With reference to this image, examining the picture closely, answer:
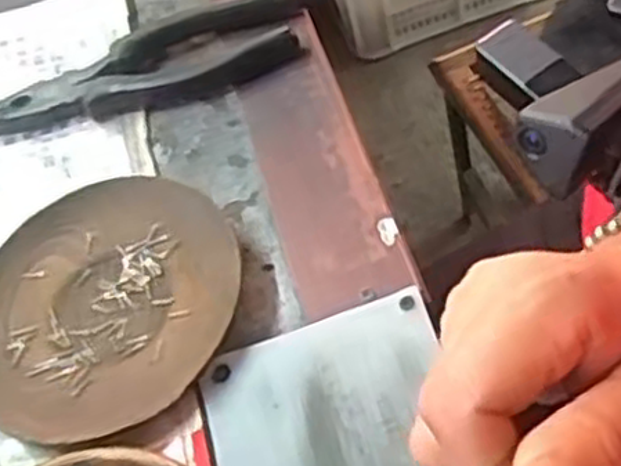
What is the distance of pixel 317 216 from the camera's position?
16.36 inches

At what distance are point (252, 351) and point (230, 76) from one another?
0.496ft

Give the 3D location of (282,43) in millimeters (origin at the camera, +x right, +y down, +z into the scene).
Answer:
(-14, -98, 463)

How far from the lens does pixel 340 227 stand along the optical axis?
0.408m

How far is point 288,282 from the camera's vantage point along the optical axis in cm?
40.5

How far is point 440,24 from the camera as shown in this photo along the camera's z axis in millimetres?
1309

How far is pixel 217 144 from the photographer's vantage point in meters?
0.453

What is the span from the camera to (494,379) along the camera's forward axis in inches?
8.72

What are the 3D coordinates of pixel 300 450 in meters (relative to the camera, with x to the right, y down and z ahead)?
(-0.002, 0.080, 0.357)

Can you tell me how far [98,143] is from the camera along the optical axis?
46.7cm

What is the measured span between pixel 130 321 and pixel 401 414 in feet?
0.408

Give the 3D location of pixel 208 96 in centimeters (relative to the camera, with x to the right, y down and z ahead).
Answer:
(-5.1, -7.0, 46.6)

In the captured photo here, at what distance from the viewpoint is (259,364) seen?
379 mm

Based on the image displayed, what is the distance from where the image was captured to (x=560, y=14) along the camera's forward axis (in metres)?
0.874
